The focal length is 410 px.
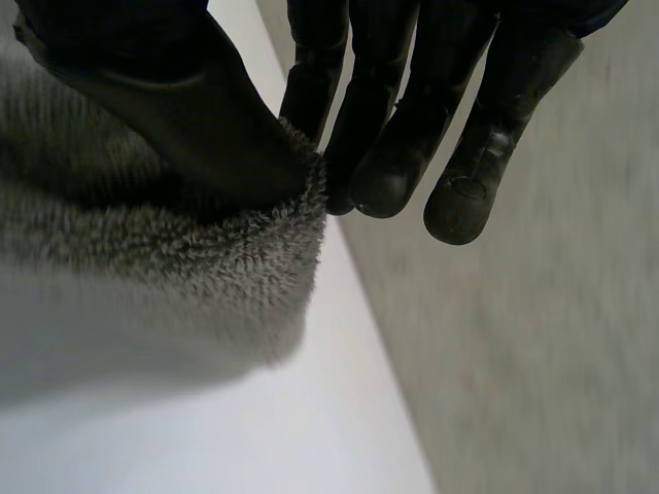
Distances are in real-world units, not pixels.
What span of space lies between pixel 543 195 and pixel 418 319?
0.251 meters

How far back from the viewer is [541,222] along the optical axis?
557mm

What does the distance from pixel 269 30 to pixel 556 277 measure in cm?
63.0

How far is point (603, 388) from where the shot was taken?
20.69 inches

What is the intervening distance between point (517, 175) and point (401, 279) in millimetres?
225

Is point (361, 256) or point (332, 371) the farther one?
point (361, 256)

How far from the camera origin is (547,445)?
21.71 inches

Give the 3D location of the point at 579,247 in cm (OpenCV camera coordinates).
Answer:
(33.9, 0.5, 53.9)

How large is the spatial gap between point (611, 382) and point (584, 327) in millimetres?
75

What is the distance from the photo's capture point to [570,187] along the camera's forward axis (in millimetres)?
544

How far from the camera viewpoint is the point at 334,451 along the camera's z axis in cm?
39.1

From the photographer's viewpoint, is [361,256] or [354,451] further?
[361,256]

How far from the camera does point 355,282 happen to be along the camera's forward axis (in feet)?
2.106

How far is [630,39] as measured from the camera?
20.37 inches

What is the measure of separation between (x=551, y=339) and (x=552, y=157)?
248 mm

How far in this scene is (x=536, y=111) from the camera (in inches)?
22.09

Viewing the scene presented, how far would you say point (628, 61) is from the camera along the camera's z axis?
0.518m

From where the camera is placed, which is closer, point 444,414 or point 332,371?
point 332,371

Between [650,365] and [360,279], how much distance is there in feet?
1.299

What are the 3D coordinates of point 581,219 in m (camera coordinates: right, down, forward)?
(0.342, -0.032, 0.538)

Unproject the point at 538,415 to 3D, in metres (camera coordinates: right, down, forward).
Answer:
(0.294, 0.238, 0.557)
